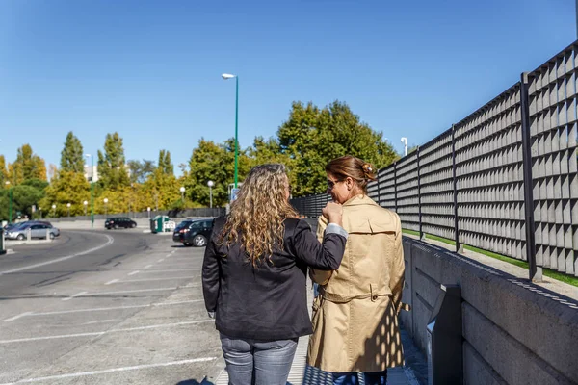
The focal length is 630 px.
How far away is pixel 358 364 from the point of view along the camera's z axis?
3307 millimetres

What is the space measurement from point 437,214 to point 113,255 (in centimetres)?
2231

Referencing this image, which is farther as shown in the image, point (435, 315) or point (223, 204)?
point (223, 204)

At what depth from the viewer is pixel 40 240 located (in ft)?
165

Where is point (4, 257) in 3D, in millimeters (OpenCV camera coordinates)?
(-12307, 2811, 27422)

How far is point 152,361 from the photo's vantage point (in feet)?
21.8

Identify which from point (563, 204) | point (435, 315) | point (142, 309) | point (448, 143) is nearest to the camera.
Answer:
point (563, 204)

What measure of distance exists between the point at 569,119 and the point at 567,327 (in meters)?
0.96

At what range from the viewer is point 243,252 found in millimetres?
2971

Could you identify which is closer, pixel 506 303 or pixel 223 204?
pixel 506 303

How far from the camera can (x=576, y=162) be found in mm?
2686

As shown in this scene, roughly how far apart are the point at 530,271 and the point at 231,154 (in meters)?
64.7

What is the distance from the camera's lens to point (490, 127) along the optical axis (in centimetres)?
416

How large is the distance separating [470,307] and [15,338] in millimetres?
6292

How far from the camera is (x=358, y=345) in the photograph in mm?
3281

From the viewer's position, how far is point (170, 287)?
45.2ft

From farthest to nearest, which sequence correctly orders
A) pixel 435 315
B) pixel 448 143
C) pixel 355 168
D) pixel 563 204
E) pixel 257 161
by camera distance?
pixel 257 161 → pixel 448 143 → pixel 435 315 → pixel 355 168 → pixel 563 204

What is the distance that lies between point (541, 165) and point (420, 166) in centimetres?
368

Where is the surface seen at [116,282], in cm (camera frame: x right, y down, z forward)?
(-410, 214, 1505)

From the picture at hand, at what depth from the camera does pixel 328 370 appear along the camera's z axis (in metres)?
3.27

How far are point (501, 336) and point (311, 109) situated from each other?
6005 centimetres

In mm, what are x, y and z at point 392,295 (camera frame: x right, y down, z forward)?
(558, 553, 3418)

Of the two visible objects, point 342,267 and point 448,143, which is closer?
point 342,267
